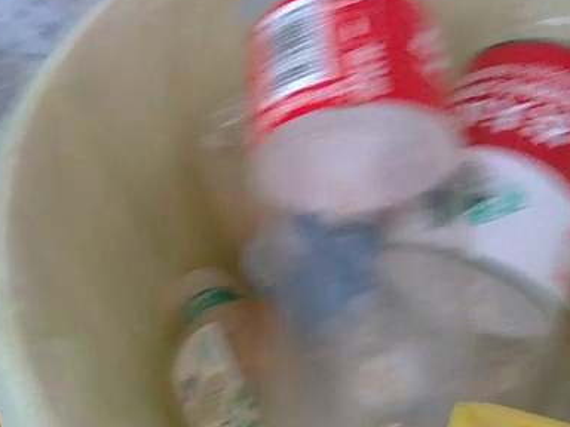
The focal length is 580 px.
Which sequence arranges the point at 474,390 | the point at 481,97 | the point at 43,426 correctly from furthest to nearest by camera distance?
the point at 481,97 > the point at 474,390 > the point at 43,426

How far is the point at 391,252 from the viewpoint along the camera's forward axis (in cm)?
19.9

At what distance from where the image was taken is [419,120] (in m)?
0.166

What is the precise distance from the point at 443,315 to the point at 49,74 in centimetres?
15.5

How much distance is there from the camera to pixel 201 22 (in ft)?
0.805

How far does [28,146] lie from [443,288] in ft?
0.467

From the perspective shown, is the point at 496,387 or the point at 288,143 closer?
the point at 288,143

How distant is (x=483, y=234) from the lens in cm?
19.2

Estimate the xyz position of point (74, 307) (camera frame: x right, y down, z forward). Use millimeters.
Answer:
(-69, 31, 185)

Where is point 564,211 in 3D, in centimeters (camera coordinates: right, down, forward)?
(9.2, -0.1, 20.2)

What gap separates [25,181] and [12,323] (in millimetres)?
51

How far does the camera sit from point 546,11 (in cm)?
25.2

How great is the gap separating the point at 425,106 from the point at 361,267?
0.202 ft

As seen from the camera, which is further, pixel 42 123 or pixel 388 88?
pixel 42 123

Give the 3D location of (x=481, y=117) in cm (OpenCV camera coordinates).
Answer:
(7.2, -3.6, 22.4)

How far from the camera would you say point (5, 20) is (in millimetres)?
579

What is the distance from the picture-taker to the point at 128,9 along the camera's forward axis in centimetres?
21.7

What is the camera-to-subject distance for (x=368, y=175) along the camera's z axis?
0.596ft

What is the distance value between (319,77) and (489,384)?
0.361ft

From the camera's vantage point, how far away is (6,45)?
614 millimetres

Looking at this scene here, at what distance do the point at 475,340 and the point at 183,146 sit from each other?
0.527ft

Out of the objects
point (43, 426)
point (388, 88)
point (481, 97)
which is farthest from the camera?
point (481, 97)

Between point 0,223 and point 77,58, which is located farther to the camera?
point 77,58
